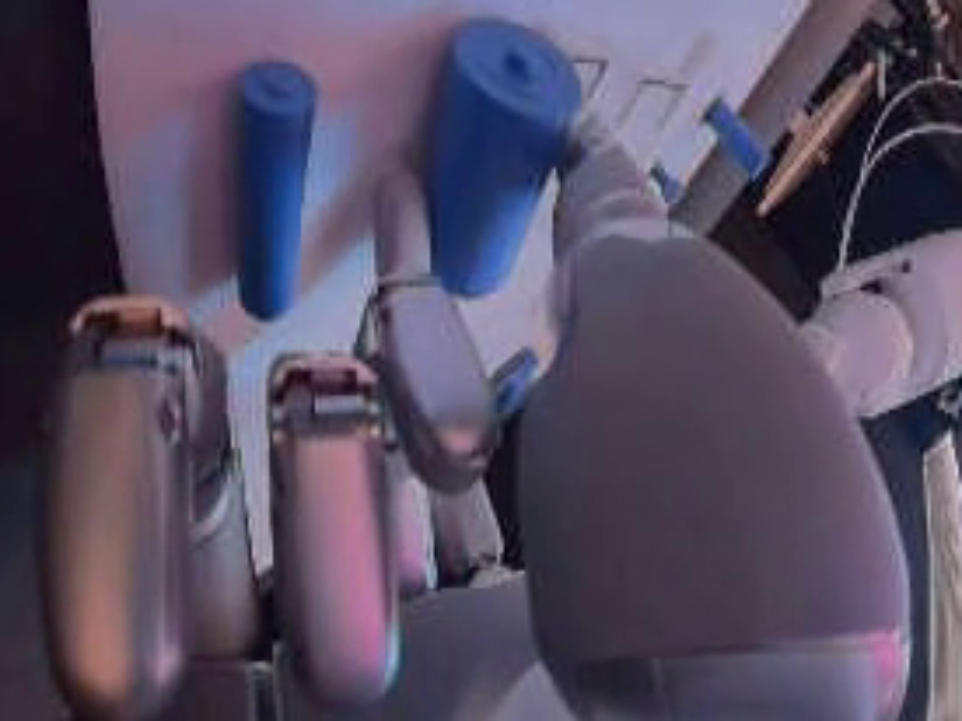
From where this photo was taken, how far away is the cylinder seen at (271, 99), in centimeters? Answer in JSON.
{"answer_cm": 7}
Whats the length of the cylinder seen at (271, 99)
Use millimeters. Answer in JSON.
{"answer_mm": 47}
